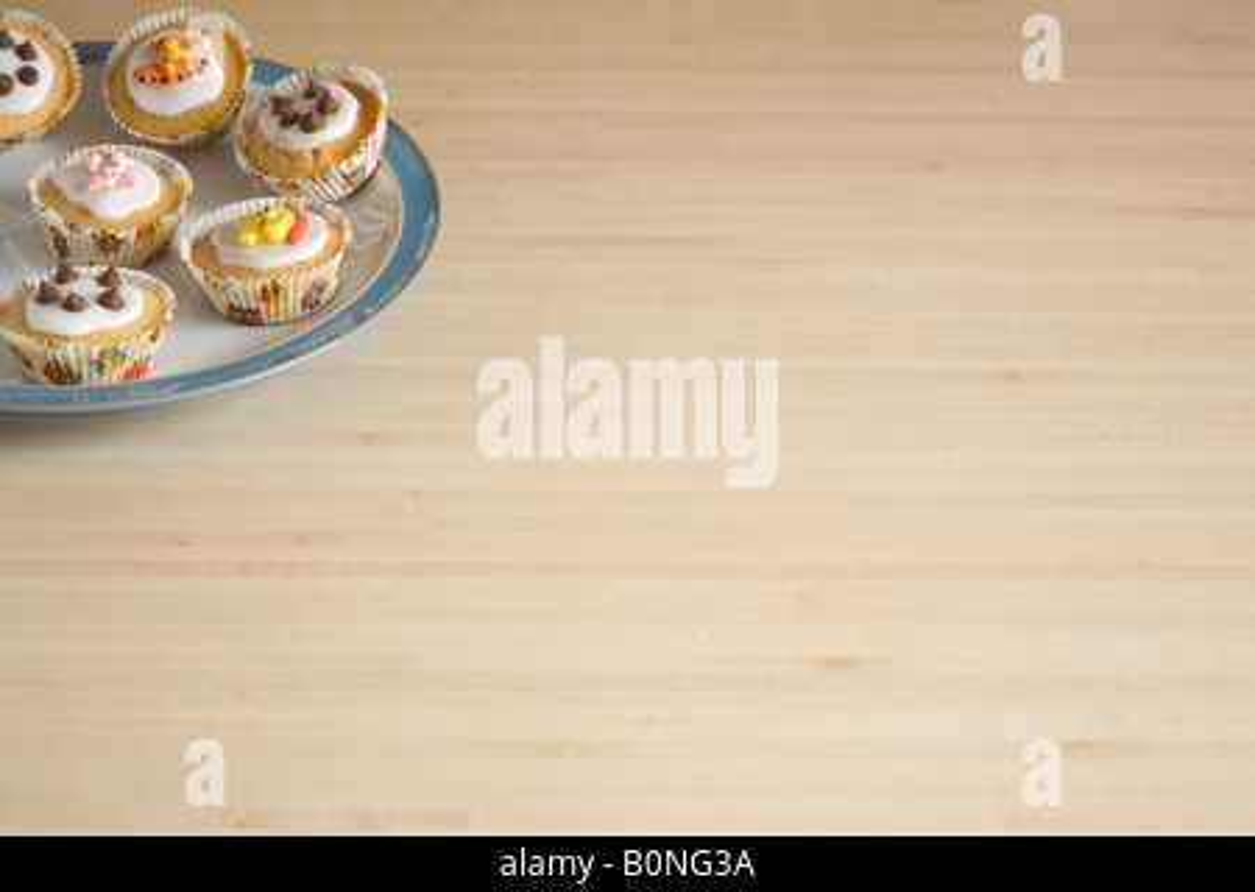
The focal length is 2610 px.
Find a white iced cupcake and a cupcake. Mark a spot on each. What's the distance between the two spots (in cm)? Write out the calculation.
White iced cupcake: pixel (112, 204), depth ≈ 108.0 cm
Cupcake: pixel (266, 257), depth ≈ 104.9 cm
Difference in the image plane ≈ 7.2 cm
Depth difference = 108.0 - 104.9 = 3.1 cm
Distance = sqrt(difference in the image plane^2 + depth difference^2) = sqrt(7.2^2 + 3.1^2) = 7.8 cm
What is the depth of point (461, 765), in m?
0.923
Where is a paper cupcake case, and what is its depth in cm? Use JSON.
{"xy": [266, 288], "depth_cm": 104.6}
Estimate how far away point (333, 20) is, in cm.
130.3
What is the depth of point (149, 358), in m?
1.038
